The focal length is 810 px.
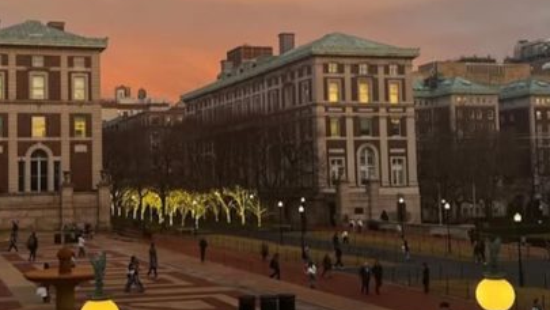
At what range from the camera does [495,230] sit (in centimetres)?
7862

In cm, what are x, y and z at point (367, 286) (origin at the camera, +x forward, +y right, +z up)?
(3474, 378, -547)

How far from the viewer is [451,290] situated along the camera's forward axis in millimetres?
36207

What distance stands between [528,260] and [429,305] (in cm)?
2448

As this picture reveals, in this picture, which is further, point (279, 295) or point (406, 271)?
point (406, 271)

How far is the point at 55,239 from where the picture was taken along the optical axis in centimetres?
6326

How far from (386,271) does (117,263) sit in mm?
15478

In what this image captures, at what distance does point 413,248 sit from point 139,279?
29172 millimetres

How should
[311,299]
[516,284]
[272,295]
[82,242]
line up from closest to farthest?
1. [272,295]
2. [311,299]
3. [516,284]
4. [82,242]

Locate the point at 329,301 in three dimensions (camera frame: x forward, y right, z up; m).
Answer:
(32.62, 2.08, -5.75)

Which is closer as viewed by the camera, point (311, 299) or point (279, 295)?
point (279, 295)

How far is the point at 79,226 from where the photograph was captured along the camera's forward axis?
74.1m

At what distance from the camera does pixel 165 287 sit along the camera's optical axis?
36332mm

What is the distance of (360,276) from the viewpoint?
124ft

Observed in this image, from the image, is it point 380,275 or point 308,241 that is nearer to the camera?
point 380,275

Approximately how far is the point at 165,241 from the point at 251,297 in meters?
37.4

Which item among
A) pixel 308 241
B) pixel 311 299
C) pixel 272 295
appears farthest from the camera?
pixel 308 241

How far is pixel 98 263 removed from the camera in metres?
10.0

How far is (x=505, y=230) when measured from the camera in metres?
78.2

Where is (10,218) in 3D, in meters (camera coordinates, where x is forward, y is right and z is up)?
(73.95, -24.89, -6.01)

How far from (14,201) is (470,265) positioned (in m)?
44.2

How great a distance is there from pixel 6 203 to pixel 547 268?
157 ft

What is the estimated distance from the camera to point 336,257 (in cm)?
4684
